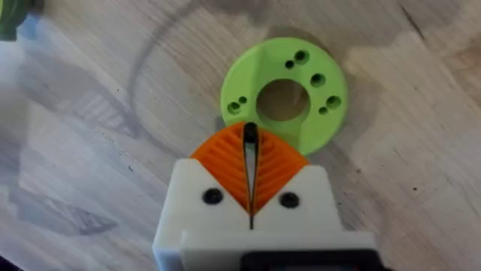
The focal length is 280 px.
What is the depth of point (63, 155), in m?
0.249
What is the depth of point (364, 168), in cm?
22.7
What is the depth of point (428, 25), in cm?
18.4
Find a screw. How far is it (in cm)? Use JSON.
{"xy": [249, 135], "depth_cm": 18.2}
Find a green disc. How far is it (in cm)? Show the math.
Location: (331, 120)
Opposite edges: (229, 69), (344, 112)
Apparent size = √((344 − 229)² + (112 − 69)²) = 123 px
Actual size ≈ 8.5 cm
Depth = focal length × actual size ÷ apparent size = 280 × 8.5 ÷ 123 = 19.3 cm
